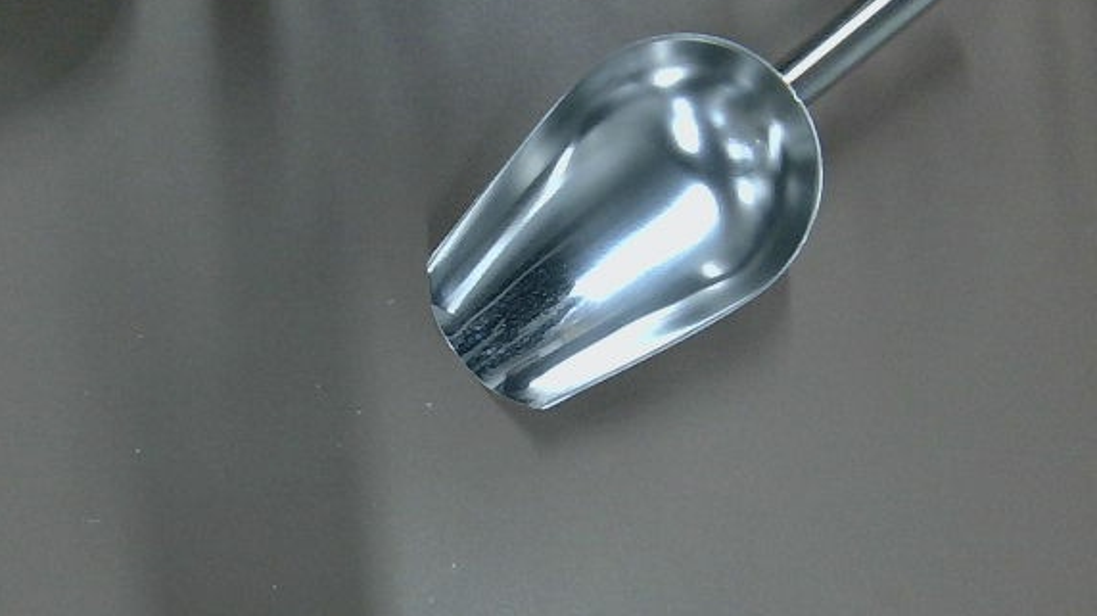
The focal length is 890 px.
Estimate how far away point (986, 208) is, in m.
0.339
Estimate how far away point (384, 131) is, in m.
0.343
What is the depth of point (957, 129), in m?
0.339
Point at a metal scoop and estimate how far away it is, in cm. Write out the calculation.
Position in the image: (651, 208)
Edge pixels: (641, 41), (814, 213)
Apparent size = √((814 − 641)² + (213 − 41)²) = 244 px
Physical size ≈ 8.3 cm
Distance = focal length × physical size / apparent size = 890 × 8.3 / 244 = 30.3 cm
